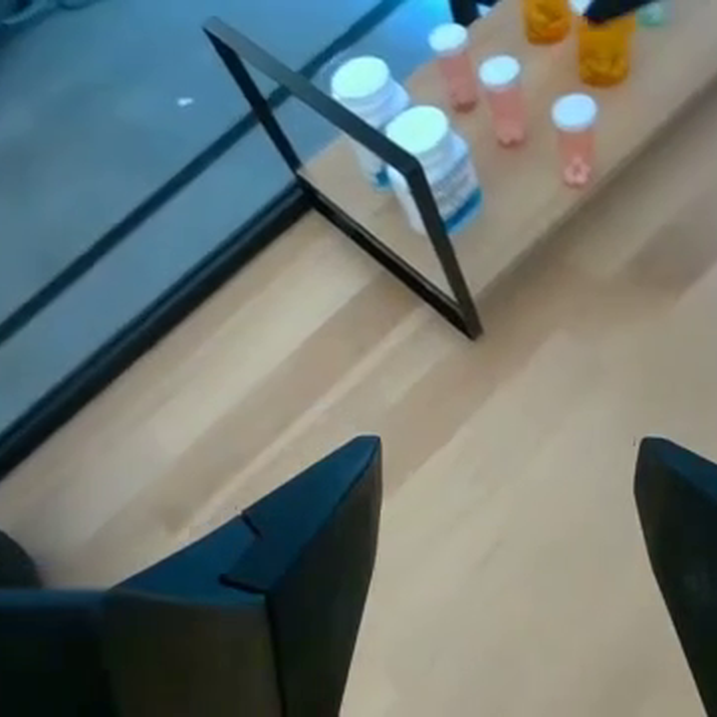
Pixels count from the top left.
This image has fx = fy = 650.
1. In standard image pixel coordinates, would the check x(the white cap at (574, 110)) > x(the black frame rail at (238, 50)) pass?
yes
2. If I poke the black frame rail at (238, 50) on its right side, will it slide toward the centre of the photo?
no
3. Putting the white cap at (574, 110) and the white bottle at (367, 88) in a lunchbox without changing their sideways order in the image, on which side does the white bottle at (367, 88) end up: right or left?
left
